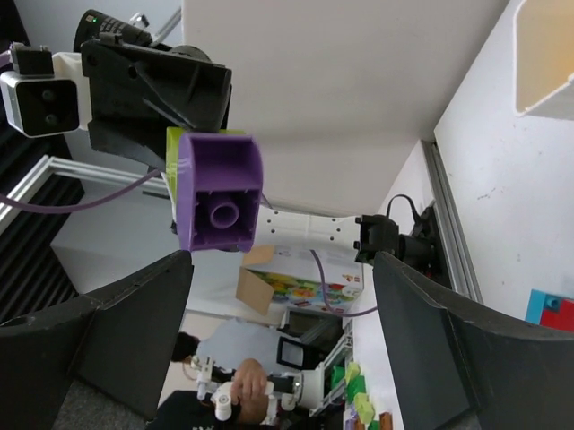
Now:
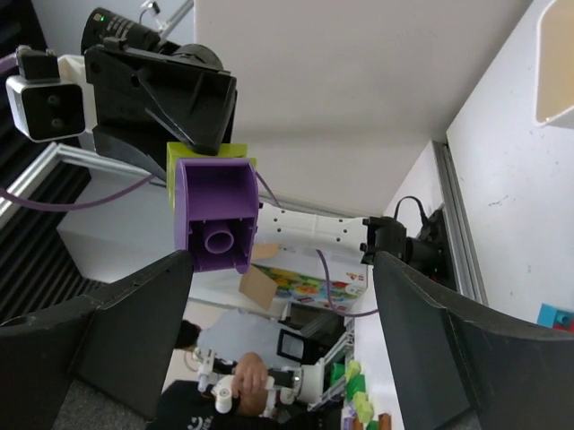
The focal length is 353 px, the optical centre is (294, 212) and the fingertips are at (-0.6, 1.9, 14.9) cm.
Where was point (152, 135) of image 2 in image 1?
[148, 130]
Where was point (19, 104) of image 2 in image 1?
[13, 98]
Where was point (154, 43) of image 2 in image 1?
[147, 43]
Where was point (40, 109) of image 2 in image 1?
[34, 104]
